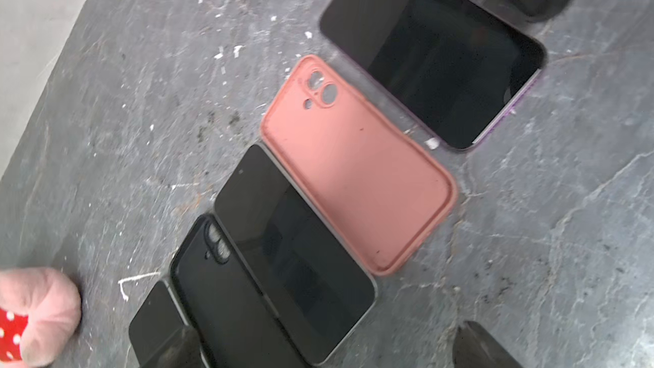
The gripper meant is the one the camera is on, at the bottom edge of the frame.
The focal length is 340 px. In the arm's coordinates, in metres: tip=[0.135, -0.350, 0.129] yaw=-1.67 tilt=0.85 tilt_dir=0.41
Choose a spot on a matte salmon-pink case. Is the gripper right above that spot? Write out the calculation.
Matte salmon-pink case: at (382, 191)
Spot straight below the gripper: (429, 297)
Error right in the image ~ -0.024 m
Error up in the image ~ 0.060 m
Image right, in the arm's axes = (cos(yaw), sin(yaw)) = (cos(-1.67), sin(-1.67)) = (-0.099, -0.995)
Image up, in the arm's axes = (-sin(yaw), cos(yaw)) = (0.995, -0.099)
Move = error right * image right + error up * image up = -0.024 * (-0.099, -0.995) + 0.060 * (0.995, -0.099) = (0.062, 0.018) m
Goal = tip + move = (0.135, -0.350) + (0.062, 0.018) = (0.197, -0.332) m
Distance to move = sqrt(0.062**2 + 0.018**2) = 0.065 m
Lined up (within 0.02 m)? 0.065 >= 0.02, so no
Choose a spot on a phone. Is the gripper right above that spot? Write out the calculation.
Phone: at (456, 64)
Spot straight below the gripper: (429, 297)
Error right in the image ~ 0.028 m
Error up in the image ~ 0.129 m
Image right, in the arm's axes = (cos(yaw), sin(yaw)) = (cos(-1.67), sin(-1.67)) = (-0.099, -0.995)
Image up, in the arm's axes = (-sin(yaw), cos(yaw)) = (0.995, -0.099)
Move = error right * image right + error up * image up = 0.028 * (-0.099, -0.995) + 0.129 * (0.995, -0.099) = (0.126, -0.041) m
Goal = tip + move = (0.135, -0.350) + (0.126, -0.041) = (0.261, -0.391) m
Distance to move = sqrt(0.126**2 + (-0.041)**2) = 0.133 m
Lined up (within 0.02 m)? 0.133 >= 0.02, so no
